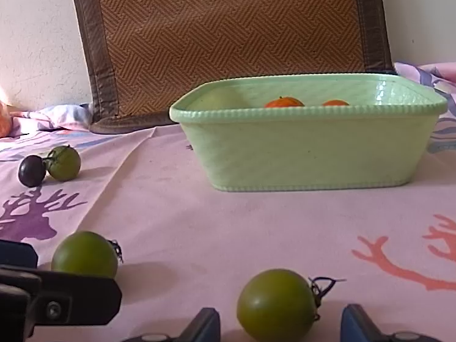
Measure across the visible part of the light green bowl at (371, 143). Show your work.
Actual size ≈ 14.3 cm
Opposite edges: (188, 136), (433, 127)
Size in pixels = √((433 - 188)² + (136 - 127)²) = 245 px
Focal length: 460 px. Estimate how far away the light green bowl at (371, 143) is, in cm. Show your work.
Distance from the camera = focal length · actual size / size in pixels = 460 · 14.3 / 245 = 26.8 cm
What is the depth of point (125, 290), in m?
0.190
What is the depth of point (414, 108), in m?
0.240
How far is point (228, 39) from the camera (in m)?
0.531
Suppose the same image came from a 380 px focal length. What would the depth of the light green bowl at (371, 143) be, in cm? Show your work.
Distance from the camera = focal length · actual size / size in pixels = 380 · 14.3 / 245 = 22.2 cm
